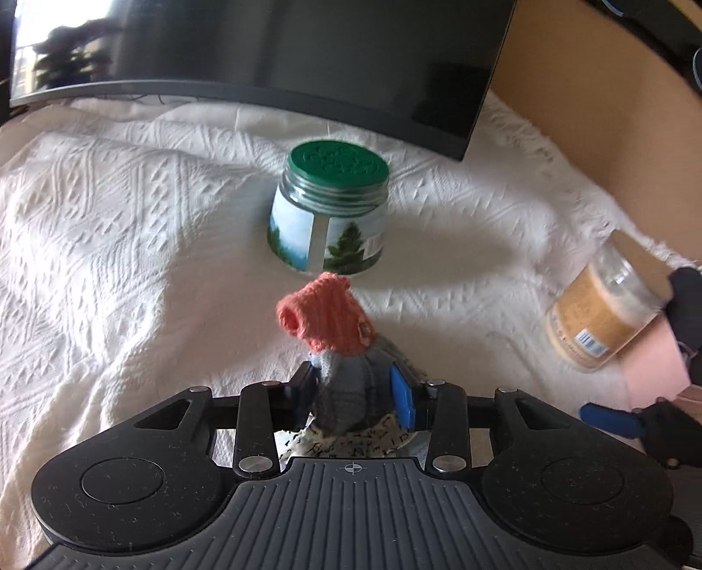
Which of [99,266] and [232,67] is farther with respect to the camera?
[232,67]

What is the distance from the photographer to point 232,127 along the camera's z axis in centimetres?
26.5

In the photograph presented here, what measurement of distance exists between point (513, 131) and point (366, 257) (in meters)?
0.215

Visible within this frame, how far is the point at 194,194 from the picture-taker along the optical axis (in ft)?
0.659

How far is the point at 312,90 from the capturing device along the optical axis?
0.225m

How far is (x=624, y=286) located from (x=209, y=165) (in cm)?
31.4

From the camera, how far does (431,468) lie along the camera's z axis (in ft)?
0.197

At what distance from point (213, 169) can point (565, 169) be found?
35.6 centimetres

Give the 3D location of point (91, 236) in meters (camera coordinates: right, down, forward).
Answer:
(-0.180, -0.036, 0.171)

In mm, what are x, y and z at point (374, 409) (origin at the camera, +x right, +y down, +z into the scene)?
(8, 45, 116)

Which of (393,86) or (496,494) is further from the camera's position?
(393,86)

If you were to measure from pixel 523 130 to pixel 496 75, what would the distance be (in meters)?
0.070

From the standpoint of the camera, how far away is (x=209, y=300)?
189 mm

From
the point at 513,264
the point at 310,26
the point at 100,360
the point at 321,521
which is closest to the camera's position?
the point at 321,521

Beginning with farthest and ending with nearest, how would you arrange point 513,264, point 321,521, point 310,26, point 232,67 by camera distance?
point 513,264 > point 232,67 > point 310,26 > point 321,521

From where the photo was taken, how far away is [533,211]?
28.8 centimetres

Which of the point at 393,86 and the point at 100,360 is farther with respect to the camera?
the point at 393,86

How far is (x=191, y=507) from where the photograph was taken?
4.5 centimetres

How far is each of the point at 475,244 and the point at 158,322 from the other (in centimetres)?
26.3

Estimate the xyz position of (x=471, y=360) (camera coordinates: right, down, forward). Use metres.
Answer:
(0.082, 0.050, 0.212)

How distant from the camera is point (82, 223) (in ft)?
0.571

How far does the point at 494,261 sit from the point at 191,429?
0.917 feet

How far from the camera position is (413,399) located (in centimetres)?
9.3
